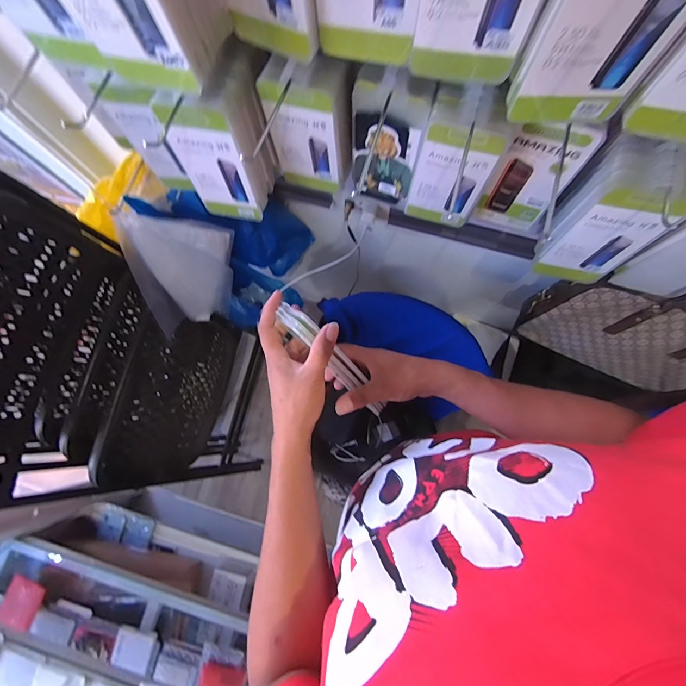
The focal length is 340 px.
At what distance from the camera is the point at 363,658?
197 millimetres

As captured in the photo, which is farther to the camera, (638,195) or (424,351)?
(424,351)

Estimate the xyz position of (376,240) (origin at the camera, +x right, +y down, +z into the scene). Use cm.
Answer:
(8.1, -24.9, 82.9)

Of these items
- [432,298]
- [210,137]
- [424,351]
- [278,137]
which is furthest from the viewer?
[432,298]

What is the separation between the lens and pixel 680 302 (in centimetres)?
53.2

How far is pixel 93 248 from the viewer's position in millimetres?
663

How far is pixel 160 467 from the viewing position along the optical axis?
0.88 metres

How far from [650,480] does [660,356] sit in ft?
2.02

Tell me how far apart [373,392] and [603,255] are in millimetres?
338

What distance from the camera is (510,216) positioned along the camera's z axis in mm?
489

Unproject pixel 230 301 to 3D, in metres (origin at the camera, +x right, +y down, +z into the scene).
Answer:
(-0.261, -0.095, 0.792)

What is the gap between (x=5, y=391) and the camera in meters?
0.64

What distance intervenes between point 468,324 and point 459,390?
0.76m

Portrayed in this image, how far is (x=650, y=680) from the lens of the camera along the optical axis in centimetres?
13.1

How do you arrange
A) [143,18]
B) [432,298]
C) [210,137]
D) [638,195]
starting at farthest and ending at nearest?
[432,298]
[210,137]
[638,195]
[143,18]

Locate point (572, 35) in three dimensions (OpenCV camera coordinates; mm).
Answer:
(159, -214, 237)

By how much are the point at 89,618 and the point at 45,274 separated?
77.1 cm

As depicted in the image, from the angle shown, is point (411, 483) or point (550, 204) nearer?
point (411, 483)

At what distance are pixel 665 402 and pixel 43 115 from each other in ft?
4.69

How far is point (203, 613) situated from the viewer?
835 millimetres

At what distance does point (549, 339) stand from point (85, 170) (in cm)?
113.4

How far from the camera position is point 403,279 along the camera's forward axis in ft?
3.34

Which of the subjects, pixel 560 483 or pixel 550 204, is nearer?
pixel 560 483
